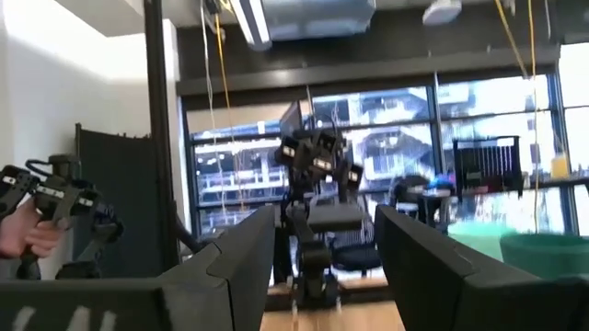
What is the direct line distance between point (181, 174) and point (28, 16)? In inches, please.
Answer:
My estimate is 79.3 in.
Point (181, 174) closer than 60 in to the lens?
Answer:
No.
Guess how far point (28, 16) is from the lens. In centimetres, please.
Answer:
It's about 271.1 cm away.
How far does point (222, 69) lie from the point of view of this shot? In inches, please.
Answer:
147.5 in or so.
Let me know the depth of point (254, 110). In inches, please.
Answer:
Point (254, 110) sits about 148.8 in away.
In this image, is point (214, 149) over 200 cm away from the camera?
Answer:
Yes.
